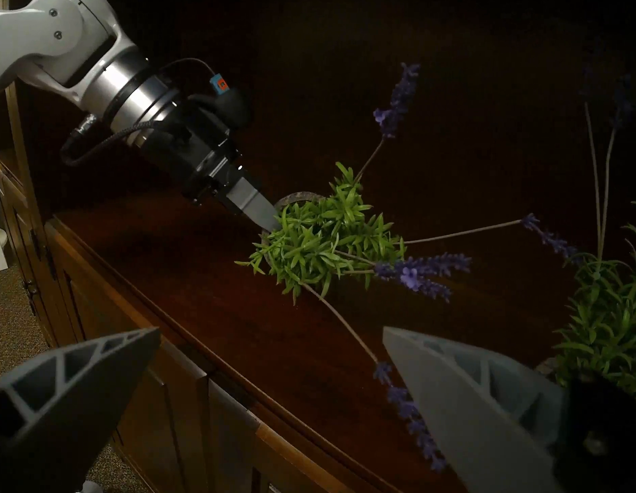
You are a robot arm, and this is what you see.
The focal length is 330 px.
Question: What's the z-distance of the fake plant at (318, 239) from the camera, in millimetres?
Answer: ~316mm

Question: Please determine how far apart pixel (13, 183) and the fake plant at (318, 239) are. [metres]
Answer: ~0.646m

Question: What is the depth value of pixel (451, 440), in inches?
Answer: ~3.1in

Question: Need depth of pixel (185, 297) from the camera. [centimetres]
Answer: ~33.3cm

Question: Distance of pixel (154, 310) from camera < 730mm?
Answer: yes

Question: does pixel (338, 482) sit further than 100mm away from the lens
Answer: yes

